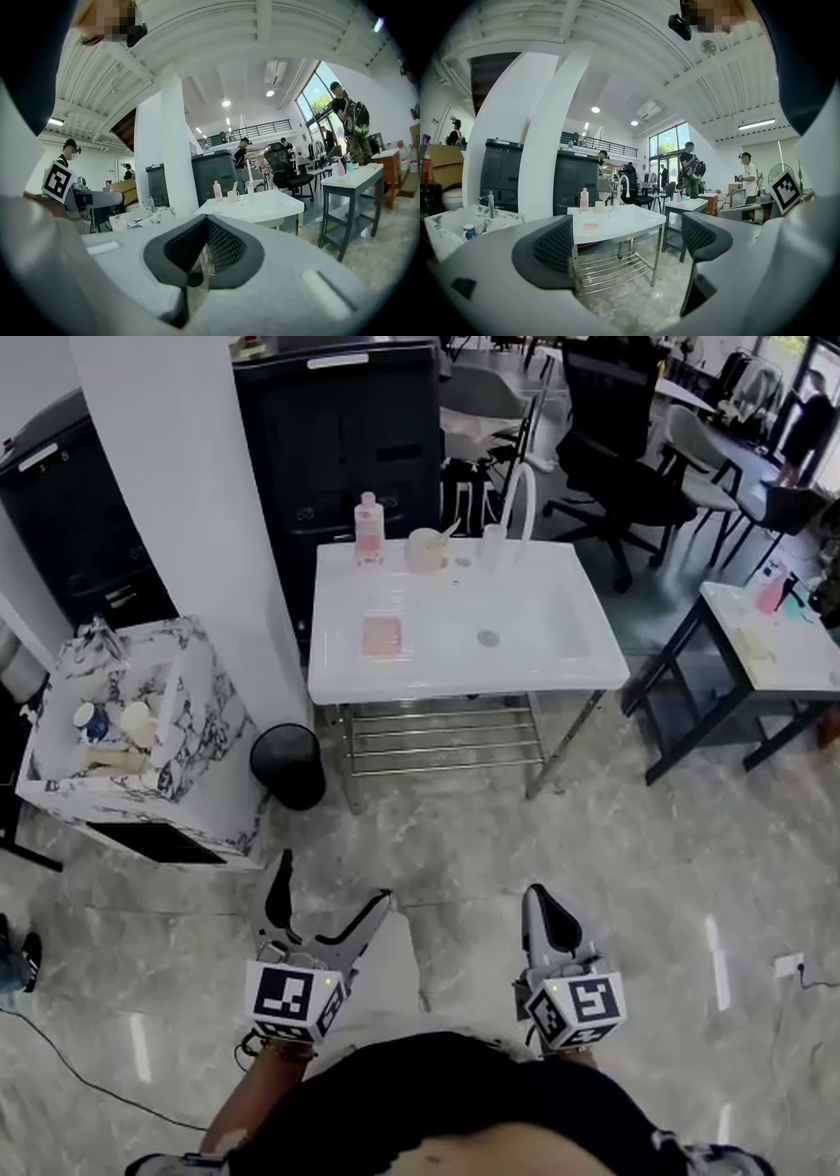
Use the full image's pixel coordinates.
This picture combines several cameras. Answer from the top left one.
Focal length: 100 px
[request] Depth reading at the pale toothbrush seen at <234, 185>? Use a full sentence.
[reply] Looking through the camera, the pale toothbrush seen at <234, 185> is about 82 cm away.
[request] What's the distance from my viewpoint to the spot at pixel <170, 120>? Use a full sentence.
[reply] The distance between the lens and the spot at pixel <170, 120> is 100 cm.
[request] From this vantage point, how far off is the spot at pixel <244, 117>? Use a full sentence.
[reply] The distance from the camera to the spot at pixel <244, 117> is 561 cm.
[request] distance camera the spot at pixel <183, 85>
Use a full sentence.
[reply] The estimated depth of the spot at pixel <183, 85> from the camera is 433 cm.
[request] Checking: how far is the pale toothbrush seen at <234, 185> from the spot at pixel <275, 109>? Use a full sentence.
[reply] Taking depth into account, the pale toothbrush seen at <234, 185> and the spot at pixel <275, 109> are 703 cm apart.
